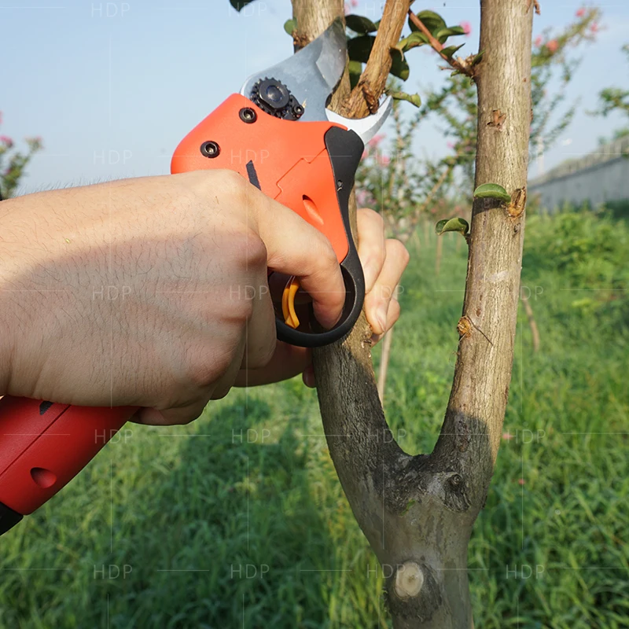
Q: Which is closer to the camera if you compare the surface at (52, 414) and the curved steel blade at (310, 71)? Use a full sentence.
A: Comparing the surface at (52, 414) and the curved steel blade at (310, 71), the smaller distance from the camera belongs to the surface at (52, 414).
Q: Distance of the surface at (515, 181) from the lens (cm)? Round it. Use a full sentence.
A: The surface at (515, 181) appears at a camera distance of 43 centimeters.
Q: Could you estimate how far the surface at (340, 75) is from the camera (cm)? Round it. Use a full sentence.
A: From where the picture was taken, the surface at (340, 75) is about 46 centimeters away.
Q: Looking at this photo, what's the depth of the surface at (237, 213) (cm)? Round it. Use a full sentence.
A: From the lens, the surface at (237, 213) is about 40 centimeters away.
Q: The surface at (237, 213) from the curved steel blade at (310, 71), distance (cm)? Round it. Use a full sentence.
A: The distance from the surface at (237, 213) to the curved steel blade at (310, 71) is 10 centimeters.
